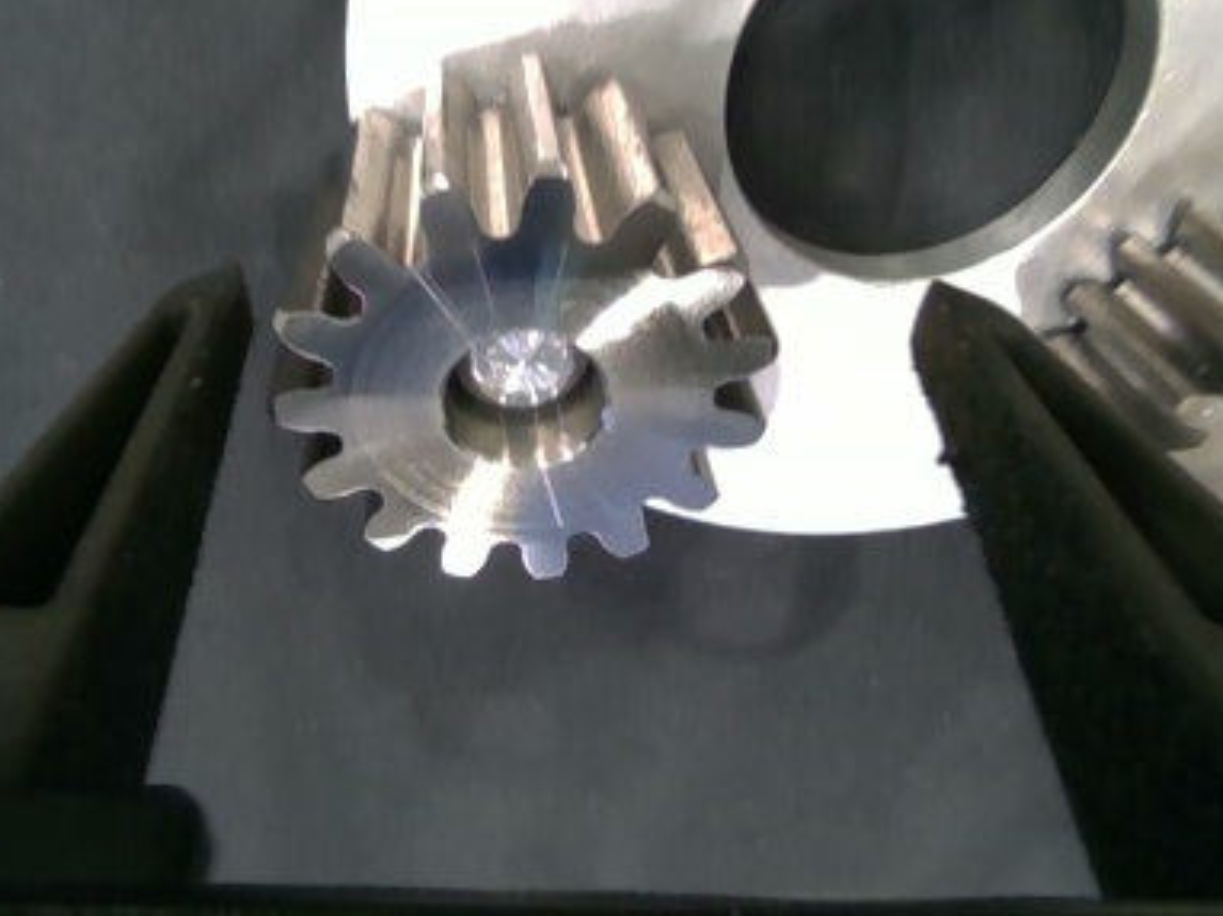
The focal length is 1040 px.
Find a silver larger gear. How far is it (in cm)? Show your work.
Location: (542, 357)
Edges: (289, 426), (727, 229)
Apparent size = √((727 − 289)² + (426 − 229)²) = 480 px
Actual size ≈ 5.0 cm
Distance from the camera = focal length × actual size ÷ apparent size = 1040 × 5.0 ÷ 480 = 10.8 cm
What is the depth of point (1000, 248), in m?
0.14
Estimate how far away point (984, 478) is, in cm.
10.8
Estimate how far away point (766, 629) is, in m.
0.19
